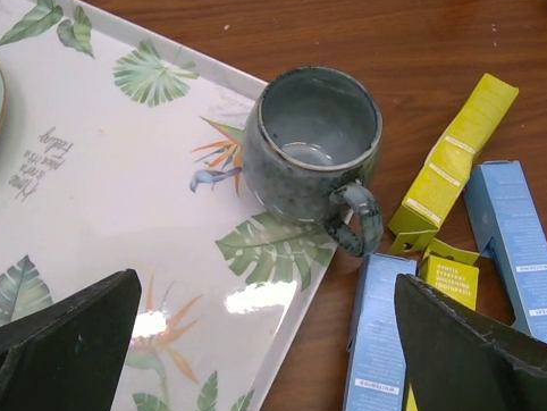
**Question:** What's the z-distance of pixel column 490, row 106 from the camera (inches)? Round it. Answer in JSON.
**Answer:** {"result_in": 14}

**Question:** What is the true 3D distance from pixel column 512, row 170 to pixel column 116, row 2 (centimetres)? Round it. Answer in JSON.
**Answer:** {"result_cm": 39}

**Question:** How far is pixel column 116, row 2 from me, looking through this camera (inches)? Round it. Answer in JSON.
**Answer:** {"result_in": 17}

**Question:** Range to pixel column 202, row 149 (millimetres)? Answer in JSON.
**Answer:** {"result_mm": 362}

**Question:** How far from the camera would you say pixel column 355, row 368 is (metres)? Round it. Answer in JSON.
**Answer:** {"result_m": 0.27}

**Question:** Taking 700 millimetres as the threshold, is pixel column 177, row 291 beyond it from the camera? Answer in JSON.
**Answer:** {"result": false}

